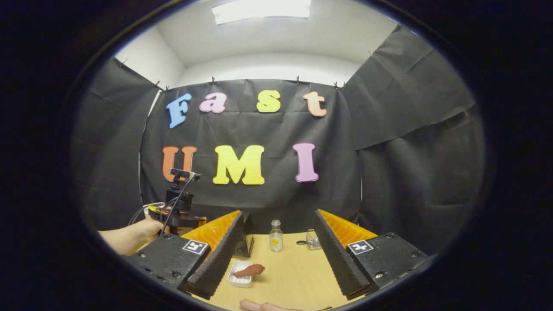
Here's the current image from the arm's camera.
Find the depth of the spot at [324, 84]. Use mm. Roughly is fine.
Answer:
1130 mm
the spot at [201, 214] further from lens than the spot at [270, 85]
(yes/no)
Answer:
No
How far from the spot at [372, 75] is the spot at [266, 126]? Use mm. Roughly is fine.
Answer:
941 mm
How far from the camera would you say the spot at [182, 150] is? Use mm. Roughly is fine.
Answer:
884 mm
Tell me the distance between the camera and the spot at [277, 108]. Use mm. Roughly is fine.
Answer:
1052 mm
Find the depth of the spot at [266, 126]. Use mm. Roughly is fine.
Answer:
1010 mm
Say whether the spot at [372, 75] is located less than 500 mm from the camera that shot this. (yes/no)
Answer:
No
